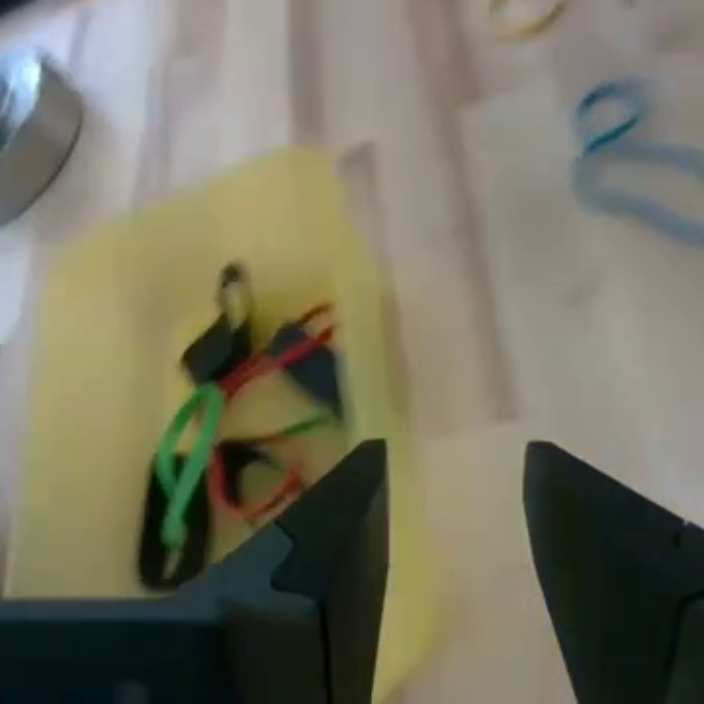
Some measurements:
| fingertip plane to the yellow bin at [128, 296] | 17.6 cm. |
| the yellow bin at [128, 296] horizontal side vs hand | Left. |
